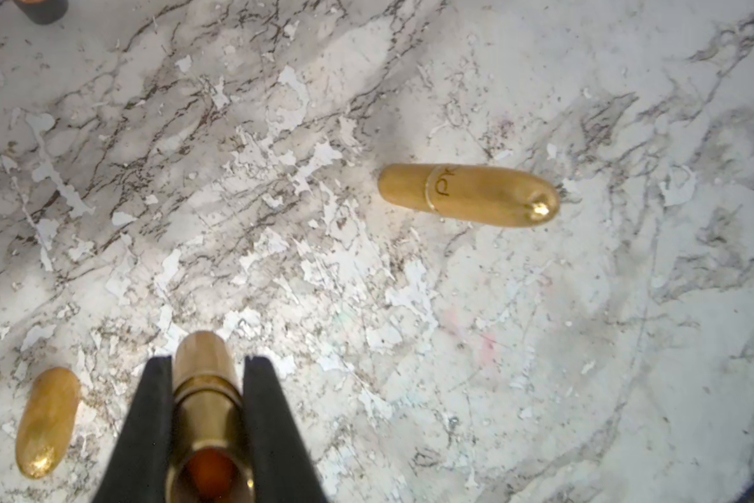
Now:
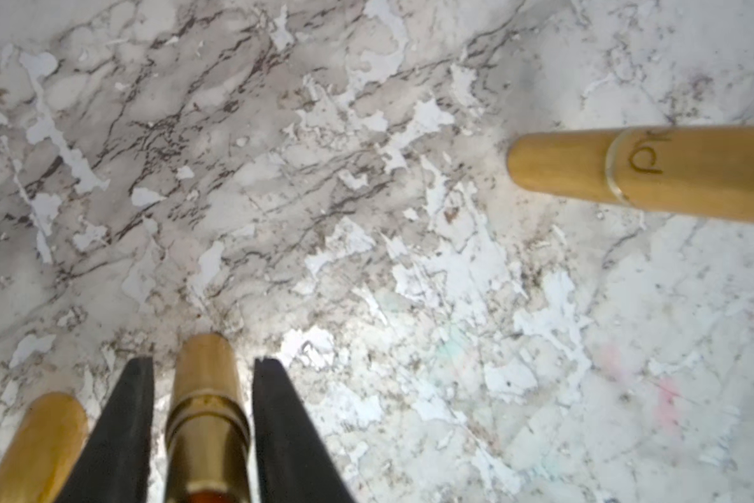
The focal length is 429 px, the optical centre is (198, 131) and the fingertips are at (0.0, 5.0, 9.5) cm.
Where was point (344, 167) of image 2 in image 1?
[266, 192]
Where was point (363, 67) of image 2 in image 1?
[278, 120]
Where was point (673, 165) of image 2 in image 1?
[455, 191]
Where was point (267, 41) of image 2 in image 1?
[209, 102]
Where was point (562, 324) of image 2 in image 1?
[418, 296]
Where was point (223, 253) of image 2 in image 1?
[180, 257]
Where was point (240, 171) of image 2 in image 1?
[192, 197]
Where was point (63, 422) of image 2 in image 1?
[64, 390]
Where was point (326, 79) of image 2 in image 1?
[252, 129]
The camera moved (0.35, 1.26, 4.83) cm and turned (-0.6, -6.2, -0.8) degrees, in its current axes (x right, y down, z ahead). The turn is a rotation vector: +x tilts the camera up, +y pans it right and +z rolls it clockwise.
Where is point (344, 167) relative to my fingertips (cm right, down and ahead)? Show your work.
In image 1: (266, 192)
Lens distortion: small
Corrected for the turn = (266, 192) rotated by (0.6, 6.2, 0.8) degrees = (314, 190)
Disparity in x = 314 − 344 = -30 px
Pixels from centre = 314 − 198 = 116 px
Depth = (focal length × move right − pixels from centre × move ahead) ÷ disparity = (429 × 0.35 − 116 × 4.83) ÷ (-30) = (150.15 − 560.28) ÷ (-30) = -410.13 ÷ (-30) = 13.7 cm
Right of the camera = (x − centre x) × depth ÷ focal length = (344 − 198) × 13.7 ÷ 429 = 4.7 cm
Down from the camera = (y − centre y) × depth ÷ focal length = (167 − 131) × 13.7 ÷ 429 = 1.1 cm
From the fingertips = (right, down, depth) − fingertips = (4.7, 1.1, 13.7) − (0.0, 5.0, 9.5) = (4.7, -3.9, 4.2) cm
Between the fingers? no
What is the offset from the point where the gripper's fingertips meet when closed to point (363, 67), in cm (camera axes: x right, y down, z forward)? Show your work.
In image 1: (278, 120)
Lens distortion: small, but non-square pixels can throw off triangulation
Estimated depth ≈ 13.4 cm
Right of the camera = (x − centre x) × depth ÷ focal length = (363 − 198) × 13.4 ÷ 429 = 5.2 cm
Down from the camera = (y − centre y) × depth ÷ focal length = (67 − 131) × 13.4 ÷ 429 = -2.0 cm
From the fingertips = (right, down, depth) − fingertips = (5.2, -2.0, 13.4) − (0.0, 5.0, 9.5) = (5.2, -7.0, 3.9) cm
Between the fingers? no
